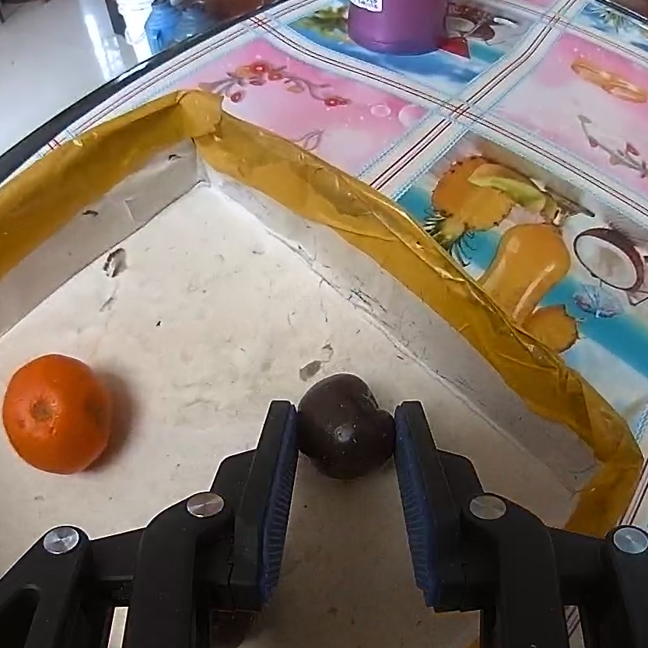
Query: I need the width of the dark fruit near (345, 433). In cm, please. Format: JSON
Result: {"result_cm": 2.3}
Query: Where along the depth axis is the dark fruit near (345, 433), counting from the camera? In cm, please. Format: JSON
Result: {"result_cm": 11.3}
